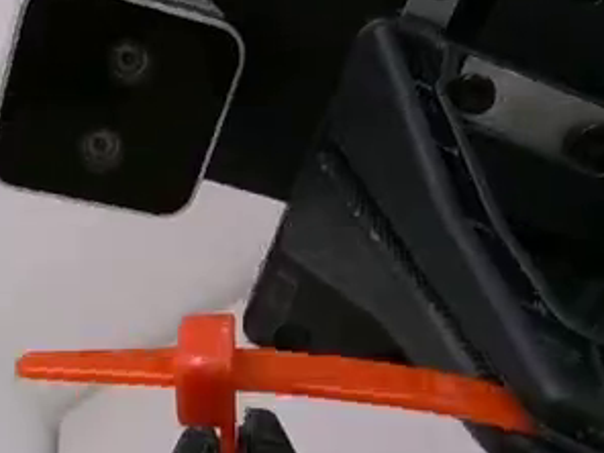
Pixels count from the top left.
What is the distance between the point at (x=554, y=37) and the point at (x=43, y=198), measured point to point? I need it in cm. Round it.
80
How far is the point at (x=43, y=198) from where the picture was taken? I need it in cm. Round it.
87
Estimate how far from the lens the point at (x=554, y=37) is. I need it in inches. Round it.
6
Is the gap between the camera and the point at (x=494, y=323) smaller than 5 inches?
yes
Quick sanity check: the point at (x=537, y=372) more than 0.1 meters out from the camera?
no
